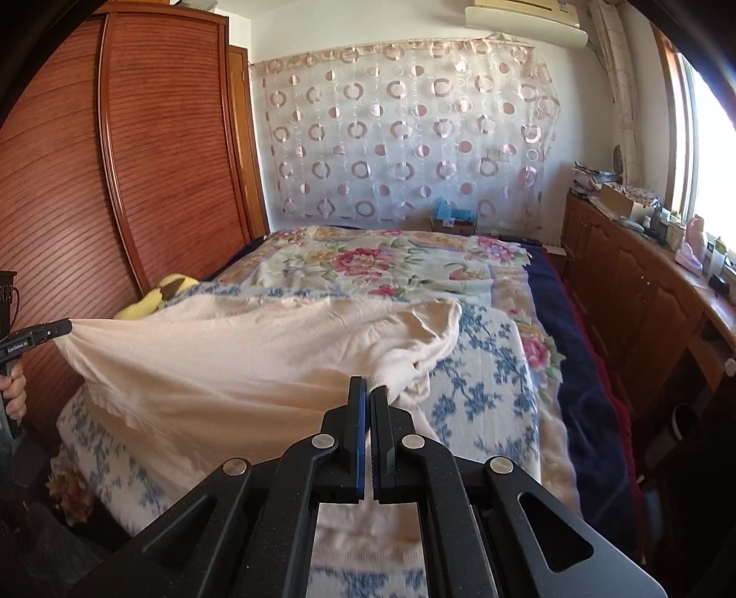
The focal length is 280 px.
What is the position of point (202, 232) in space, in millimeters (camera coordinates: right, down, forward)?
(-718, -366, 1087)

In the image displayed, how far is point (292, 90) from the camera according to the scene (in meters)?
1.625

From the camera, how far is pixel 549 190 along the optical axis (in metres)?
1.559

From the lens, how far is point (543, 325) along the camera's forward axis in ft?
2.473

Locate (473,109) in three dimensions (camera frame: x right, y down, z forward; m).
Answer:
(0.714, -1.355, 1.437)

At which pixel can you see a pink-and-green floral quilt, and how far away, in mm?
(368,262), 1153 mm

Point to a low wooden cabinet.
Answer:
[634, 284]

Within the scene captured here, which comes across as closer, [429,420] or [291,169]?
[429,420]

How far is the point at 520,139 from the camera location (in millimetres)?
1423

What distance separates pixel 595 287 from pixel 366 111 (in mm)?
1850

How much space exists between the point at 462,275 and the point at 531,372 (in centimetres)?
50.8

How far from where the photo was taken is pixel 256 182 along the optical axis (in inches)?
80.44

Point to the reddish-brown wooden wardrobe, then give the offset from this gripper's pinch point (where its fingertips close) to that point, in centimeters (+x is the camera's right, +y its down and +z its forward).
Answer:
(151, 152), offset (-79.2, -63.9, 58.5)

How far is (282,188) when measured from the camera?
6.959ft

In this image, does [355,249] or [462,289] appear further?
[355,249]

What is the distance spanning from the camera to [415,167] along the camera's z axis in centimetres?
180.1

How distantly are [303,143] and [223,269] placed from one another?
4.178 ft

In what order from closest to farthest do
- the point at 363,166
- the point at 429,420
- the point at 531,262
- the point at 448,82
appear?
the point at 429,420 < the point at 531,262 < the point at 448,82 < the point at 363,166

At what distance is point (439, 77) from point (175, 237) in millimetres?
1826

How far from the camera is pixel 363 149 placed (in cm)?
180.7
